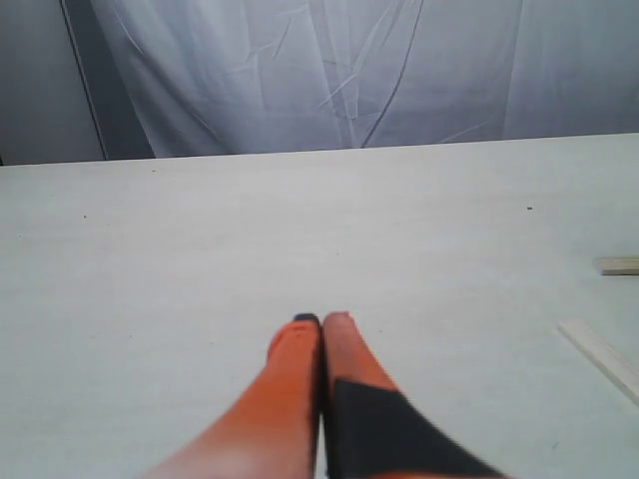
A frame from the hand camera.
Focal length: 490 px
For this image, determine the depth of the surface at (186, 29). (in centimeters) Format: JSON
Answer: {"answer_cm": 75.9}
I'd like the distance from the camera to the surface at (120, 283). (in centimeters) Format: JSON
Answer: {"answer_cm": 44.1}
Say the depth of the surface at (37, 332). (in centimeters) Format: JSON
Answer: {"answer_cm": 39.1}
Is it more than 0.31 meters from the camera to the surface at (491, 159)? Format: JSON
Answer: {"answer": true}
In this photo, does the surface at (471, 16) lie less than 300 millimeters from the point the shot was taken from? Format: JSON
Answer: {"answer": false}
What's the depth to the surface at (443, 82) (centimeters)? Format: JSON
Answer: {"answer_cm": 79.7}
